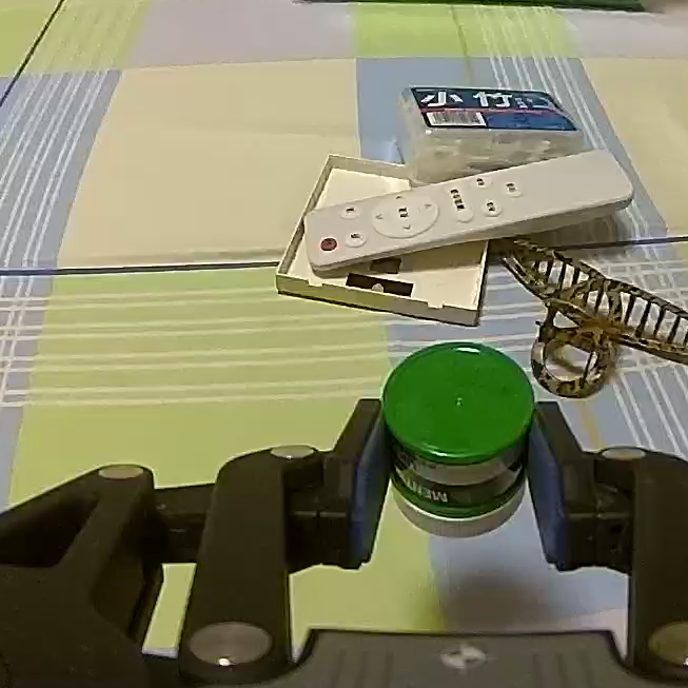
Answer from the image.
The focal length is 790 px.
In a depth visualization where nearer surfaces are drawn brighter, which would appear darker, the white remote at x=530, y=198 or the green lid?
The white remote.
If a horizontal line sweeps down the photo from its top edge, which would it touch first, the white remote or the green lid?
The white remote.
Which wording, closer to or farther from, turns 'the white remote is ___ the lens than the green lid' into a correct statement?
Farther from.
